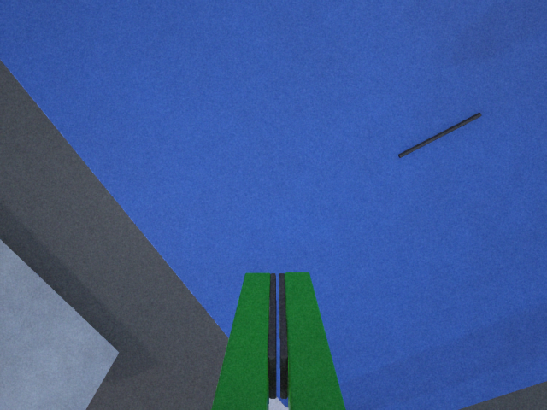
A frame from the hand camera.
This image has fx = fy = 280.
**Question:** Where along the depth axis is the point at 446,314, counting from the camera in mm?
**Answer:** 255

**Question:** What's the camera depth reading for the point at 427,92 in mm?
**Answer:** 183

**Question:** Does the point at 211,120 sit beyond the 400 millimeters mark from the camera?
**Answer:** nope

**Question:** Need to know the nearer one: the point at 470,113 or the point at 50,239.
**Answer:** point at 470,113

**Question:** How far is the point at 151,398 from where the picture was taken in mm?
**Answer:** 1393

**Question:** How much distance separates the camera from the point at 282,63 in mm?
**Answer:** 176

